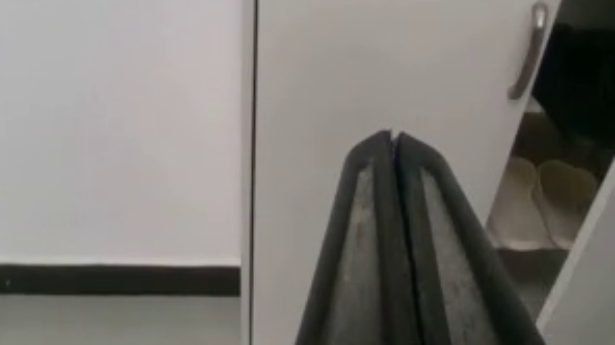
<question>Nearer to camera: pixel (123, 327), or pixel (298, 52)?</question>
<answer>pixel (298, 52)</answer>
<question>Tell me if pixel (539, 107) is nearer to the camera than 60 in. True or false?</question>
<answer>true</answer>
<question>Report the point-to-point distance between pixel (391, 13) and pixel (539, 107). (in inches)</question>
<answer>8.9</answer>
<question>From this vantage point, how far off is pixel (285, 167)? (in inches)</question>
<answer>24.1</answer>
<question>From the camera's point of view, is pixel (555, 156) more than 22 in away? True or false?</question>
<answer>true</answer>
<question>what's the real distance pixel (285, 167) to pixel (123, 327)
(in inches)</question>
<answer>23.7</answer>
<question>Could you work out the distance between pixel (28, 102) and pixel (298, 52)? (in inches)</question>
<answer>19.7</answer>
